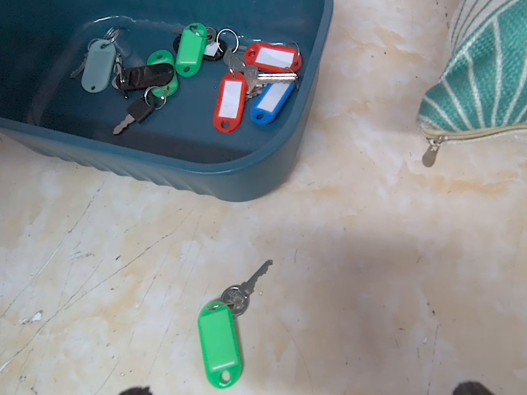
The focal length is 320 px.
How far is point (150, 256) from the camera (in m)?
0.226
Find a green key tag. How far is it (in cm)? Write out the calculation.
Pixel: (215, 319)
Opposite edges: (201, 347), (238, 341)
Size in pixels = √((238 − 201)² + (347 − 341)²) = 37 px
Actual size ≈ 2.3 cm
Depth = focal length × actual size / size in pixels = 320 × 2.3 / 37 = 19.9 cm
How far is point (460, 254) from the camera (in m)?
0.215
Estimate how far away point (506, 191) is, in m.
0.228
